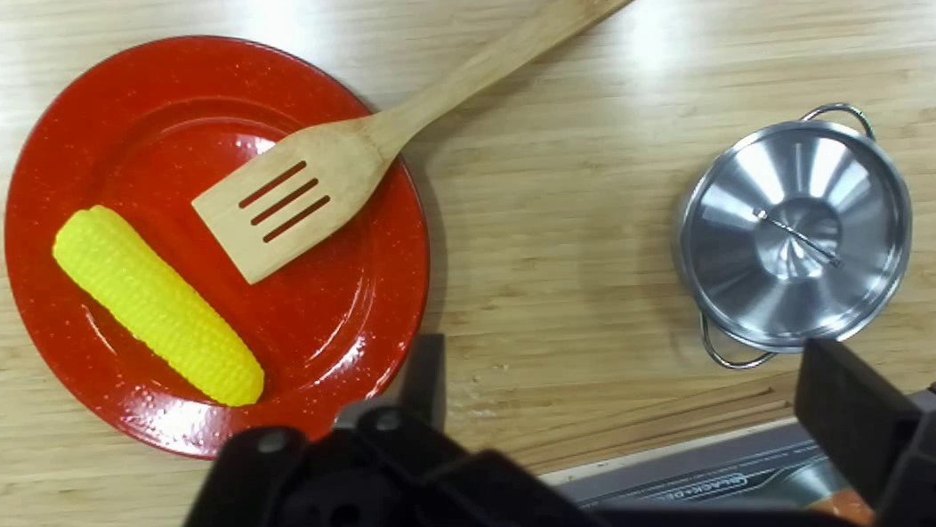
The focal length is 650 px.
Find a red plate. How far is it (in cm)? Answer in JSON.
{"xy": [182, 103], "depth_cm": 38.2}
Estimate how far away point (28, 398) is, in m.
0.429
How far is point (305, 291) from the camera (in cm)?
41.0
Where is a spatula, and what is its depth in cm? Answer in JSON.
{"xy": [294, 194], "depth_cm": 37.2}
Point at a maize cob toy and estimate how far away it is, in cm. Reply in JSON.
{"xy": [103, 255], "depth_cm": 36.9}
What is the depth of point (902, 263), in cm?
34.4
